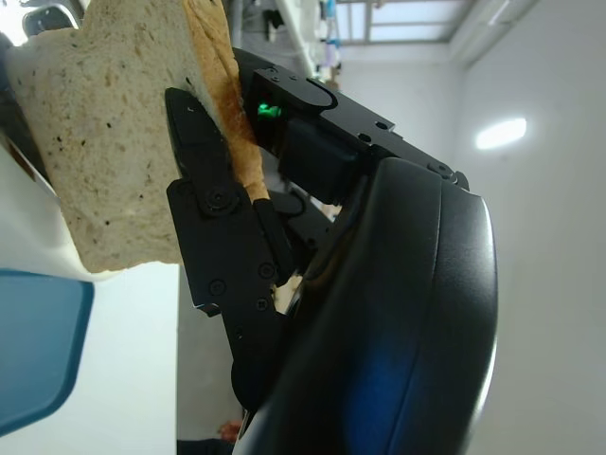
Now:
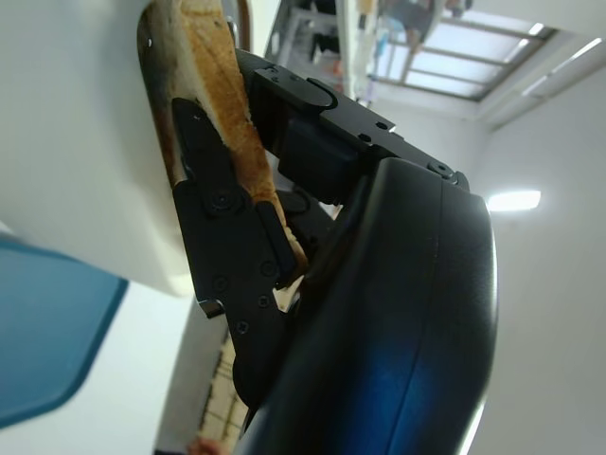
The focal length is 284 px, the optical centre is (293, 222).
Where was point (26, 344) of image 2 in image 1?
out of view
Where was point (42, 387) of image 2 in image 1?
[27, 395]
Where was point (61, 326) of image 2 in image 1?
[30, 337]
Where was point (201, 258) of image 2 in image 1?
on the gripper
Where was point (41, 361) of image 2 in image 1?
[18, 372]
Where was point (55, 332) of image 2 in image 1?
[25, 343]
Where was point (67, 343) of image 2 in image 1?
[42, 352]
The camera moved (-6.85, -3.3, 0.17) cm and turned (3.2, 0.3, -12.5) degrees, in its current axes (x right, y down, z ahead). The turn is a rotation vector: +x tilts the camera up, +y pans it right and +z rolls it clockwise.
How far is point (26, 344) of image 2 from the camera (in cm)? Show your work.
In image 1: out of view, so can't triangulate
Depth ~ 26.5 cm
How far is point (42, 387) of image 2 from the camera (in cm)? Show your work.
In image 1: (27, 395)
Lens distortion: too large to triangulate
Depth ~ 29.0 cm
